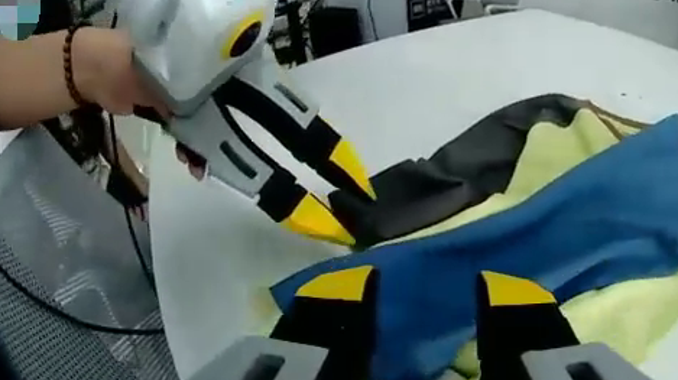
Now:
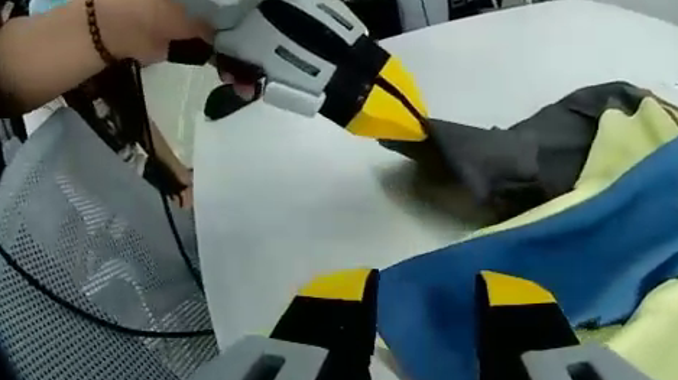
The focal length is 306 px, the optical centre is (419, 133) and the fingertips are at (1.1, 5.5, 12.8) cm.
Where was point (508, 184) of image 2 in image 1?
[428, 201]
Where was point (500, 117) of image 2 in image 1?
[434, 133]
